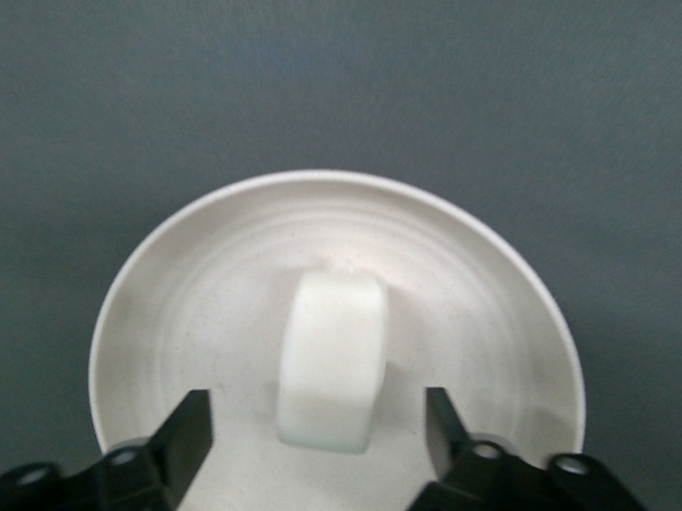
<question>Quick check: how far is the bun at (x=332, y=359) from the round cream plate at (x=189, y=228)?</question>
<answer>7.5cm</answer>
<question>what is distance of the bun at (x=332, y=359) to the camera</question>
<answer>15.6cm</answer>
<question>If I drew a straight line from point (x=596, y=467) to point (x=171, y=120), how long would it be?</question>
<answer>19.0cm</answer>
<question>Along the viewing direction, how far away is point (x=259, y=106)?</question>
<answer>17.5cm</answer>
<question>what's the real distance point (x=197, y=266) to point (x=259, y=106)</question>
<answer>7.1cm</answer>
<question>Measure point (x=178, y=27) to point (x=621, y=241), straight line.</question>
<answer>19.8cm</answer>
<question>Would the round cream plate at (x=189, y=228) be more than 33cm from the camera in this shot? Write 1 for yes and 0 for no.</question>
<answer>0</answer>
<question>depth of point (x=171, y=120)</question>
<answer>18.1cm</answer>
